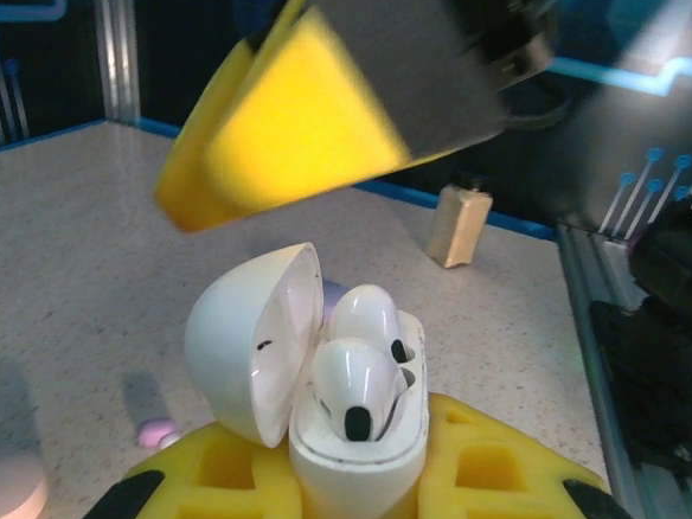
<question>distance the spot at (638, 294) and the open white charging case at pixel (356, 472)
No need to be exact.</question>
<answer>571 millimetres</answer>
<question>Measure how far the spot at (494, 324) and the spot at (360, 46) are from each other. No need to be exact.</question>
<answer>381 millimetres</answer>
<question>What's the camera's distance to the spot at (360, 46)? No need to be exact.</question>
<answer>91 millimetres</answer>
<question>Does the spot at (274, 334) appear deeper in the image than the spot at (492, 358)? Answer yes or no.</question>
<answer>no</answer>
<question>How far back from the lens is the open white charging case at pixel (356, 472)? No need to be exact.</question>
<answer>57 millimetres</answer>
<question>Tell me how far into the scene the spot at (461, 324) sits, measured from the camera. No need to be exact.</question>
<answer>423 millimetres</answer>
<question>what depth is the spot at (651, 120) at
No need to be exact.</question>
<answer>577 millimetres</answer>
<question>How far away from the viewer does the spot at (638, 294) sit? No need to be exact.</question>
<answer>520 millimetres</answer>
